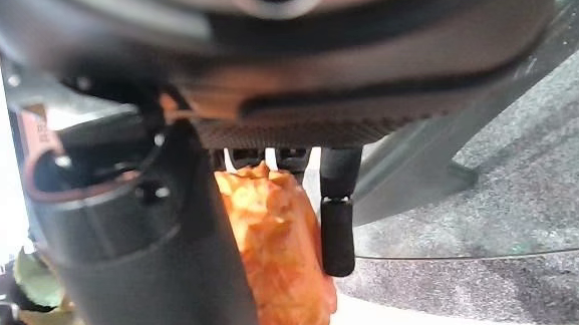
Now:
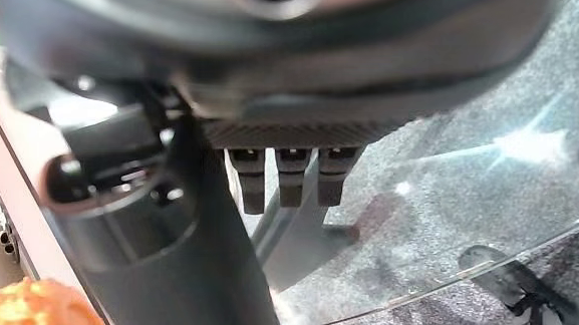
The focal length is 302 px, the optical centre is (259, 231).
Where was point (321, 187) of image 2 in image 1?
moved
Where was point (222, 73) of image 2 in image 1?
on the gripper
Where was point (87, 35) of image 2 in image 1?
on the gripper
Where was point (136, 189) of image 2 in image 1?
moved
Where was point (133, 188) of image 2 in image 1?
moved
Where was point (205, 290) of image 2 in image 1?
on the gripper
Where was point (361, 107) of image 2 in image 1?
on the gripper
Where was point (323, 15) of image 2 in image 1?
on the gripper
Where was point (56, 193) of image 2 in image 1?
on the gripper
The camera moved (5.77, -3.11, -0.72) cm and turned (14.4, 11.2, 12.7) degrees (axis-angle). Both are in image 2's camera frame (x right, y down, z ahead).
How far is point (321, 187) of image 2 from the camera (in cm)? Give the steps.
Match in image 1: it moved, so can't triangulate
Estimated depth ≈ 14.5 cm
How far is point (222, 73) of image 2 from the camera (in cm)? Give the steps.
Match in image 1: it moves with the camera, so can't triangulate
Estimated depth ≈ 5.2 cm
